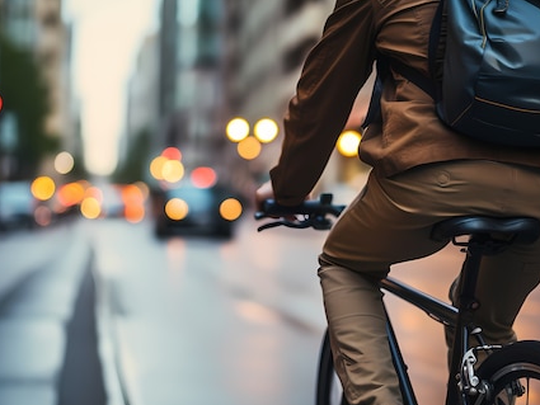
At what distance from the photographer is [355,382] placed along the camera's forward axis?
2.54 meters

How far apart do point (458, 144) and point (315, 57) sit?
0.42m

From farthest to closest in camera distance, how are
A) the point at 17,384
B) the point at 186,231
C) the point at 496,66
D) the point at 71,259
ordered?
the point at 186,231
the point at 71,259
the point at 17,384
the point at 496,66

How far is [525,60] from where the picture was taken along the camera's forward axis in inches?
86.0

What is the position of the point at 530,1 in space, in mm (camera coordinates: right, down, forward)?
(519, -400, 2257)

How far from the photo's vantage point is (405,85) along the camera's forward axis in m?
2.38

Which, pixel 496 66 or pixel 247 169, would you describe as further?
pixel 247 169

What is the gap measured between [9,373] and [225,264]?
1143 centimetres

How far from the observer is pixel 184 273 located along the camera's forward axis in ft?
50.6

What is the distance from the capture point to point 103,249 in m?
23.5

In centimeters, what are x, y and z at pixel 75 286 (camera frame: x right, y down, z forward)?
(-223, 96, 1310)

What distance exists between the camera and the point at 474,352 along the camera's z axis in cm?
247

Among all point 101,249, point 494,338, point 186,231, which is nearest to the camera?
point 494,338

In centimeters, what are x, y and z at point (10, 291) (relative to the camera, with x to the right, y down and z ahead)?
(-276, 95, 1216)

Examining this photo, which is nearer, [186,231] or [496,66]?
[496,66]

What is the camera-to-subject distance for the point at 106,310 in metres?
10.2

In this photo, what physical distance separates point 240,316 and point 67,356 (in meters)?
2.90

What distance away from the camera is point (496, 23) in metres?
2.20

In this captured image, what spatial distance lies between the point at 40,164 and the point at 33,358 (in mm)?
71183

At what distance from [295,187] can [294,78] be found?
5614cm

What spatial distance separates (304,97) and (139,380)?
3.96 meters

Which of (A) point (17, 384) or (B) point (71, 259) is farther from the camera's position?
(B) point (71, 259)

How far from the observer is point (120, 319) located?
31.3 ft
